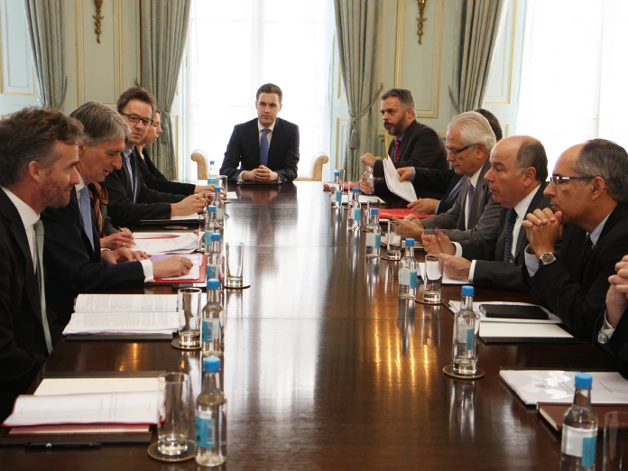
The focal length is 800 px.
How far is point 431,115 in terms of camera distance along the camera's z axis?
8.87m

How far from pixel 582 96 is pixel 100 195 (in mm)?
6570

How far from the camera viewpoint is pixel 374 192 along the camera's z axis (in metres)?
6.14

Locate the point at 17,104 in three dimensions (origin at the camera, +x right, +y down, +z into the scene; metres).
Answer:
(-3.14, -1.39, 8.45)

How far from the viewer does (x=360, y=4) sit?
8.48 meters

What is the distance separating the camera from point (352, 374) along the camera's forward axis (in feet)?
6.54

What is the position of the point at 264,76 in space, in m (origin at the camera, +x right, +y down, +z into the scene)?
(-0.54, -1.75, 8.80)

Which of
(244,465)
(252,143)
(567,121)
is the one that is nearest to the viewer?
(244,465)

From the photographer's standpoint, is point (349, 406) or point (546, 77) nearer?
point (349, 406)

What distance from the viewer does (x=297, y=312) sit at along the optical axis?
102 inches

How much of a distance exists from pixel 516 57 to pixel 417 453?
26.1 feet

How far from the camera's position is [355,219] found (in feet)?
14.8

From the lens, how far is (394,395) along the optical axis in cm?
185

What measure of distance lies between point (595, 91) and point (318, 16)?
3.14 metres

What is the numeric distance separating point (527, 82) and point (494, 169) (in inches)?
229

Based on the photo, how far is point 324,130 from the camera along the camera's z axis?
8.92 meters

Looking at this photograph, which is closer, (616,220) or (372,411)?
(372,411)

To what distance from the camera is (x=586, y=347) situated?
7.59 feet

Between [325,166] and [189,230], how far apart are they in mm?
4969

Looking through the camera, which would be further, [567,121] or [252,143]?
[567,121]

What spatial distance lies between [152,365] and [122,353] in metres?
0.14

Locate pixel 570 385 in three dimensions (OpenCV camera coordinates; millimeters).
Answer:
(615, 360, 1931)

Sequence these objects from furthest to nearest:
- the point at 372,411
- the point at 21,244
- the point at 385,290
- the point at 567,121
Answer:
the point at 567,121
the point at 385,290
the point at 21,244
the point at 372,411
